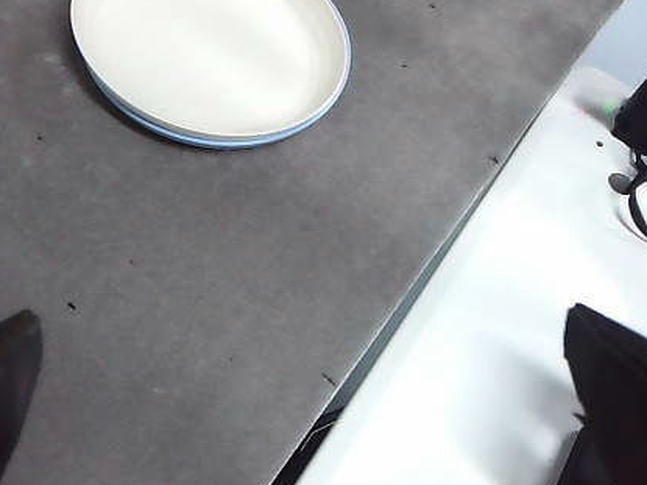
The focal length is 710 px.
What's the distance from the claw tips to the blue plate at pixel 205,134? Approx. 36.8 centimeters.
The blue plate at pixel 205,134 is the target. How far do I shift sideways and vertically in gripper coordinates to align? Left: 7.0 centimeters / down: 8.4 centimeters.
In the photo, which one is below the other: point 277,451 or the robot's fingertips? Point 277,451.
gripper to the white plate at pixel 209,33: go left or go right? Left.
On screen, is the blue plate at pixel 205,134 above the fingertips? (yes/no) Yes.
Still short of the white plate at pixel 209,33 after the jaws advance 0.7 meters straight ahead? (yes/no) No.
